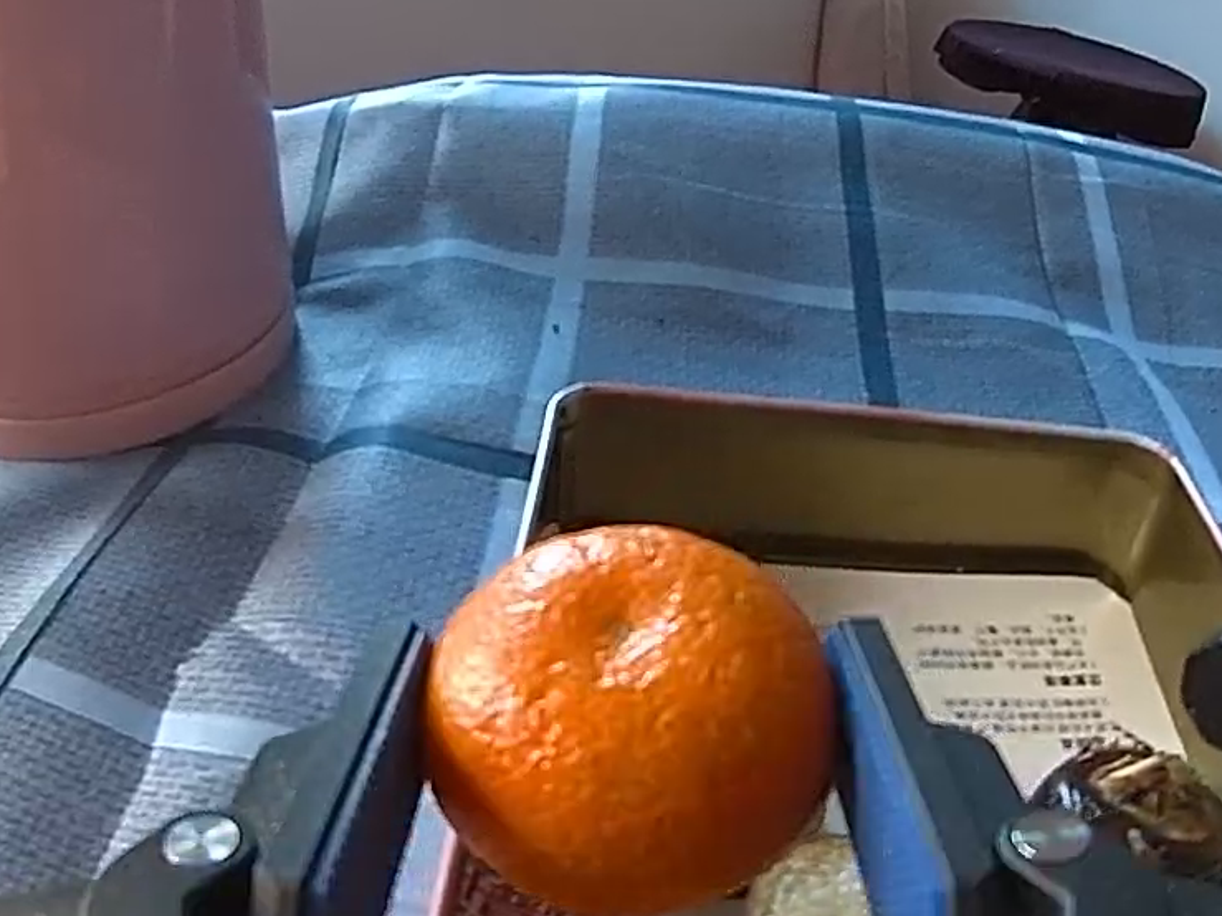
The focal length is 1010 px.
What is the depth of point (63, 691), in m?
0.181
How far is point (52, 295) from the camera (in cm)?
24.2
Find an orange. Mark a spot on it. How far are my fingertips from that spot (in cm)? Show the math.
Where the fingertips would meet: at (623, 650), depth: about 13.1 cm
Orange: at (632, 706), depth: about 9.7 cm
Forward = object depth - fingertip depth = 9.7 - 13.1 = -3.4 cm
Right of the fingertips: about 0.1 cm
Down from the fingertips: about -0.3 cm
Straight-line distance = sqrt(forward^2 + right^2 + down^2) = sqrt((-3.4)^2 + 0.1^2 + (-0.3)^2) = 3.4 cm
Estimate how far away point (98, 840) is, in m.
0.156
